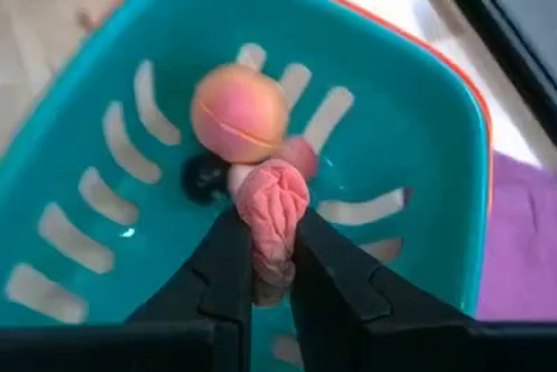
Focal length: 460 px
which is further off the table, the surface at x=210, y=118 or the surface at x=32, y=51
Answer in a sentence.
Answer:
It's the surface at x=210, y=118.
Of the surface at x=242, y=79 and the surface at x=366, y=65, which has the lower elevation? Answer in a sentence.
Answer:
It's the surface at x=242, y=79.
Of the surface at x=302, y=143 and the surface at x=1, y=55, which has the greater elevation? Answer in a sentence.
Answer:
The surface at x=302, y=143 is higher.
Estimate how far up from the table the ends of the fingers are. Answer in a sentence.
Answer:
The tips are 5.6 inches up.
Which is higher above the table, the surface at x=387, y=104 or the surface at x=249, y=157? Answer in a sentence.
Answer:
The surface at x=387, y=104 is higher.
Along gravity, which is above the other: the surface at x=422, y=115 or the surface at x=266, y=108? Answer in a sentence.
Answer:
The surface at x=422, y=115 is higher.
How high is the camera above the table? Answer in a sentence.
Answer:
The camera is at 9.7 inches.
